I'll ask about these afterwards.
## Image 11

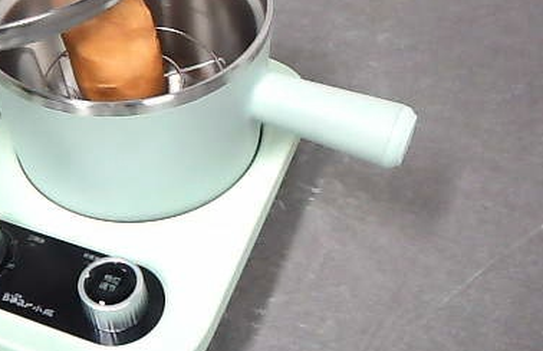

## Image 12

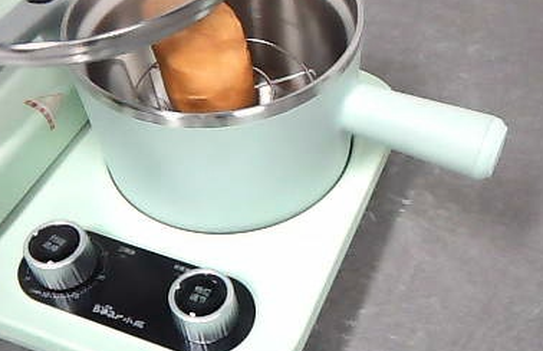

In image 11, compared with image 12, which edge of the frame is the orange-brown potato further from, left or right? right
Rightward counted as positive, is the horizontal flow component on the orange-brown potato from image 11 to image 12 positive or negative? positive
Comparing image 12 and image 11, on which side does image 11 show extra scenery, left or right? right
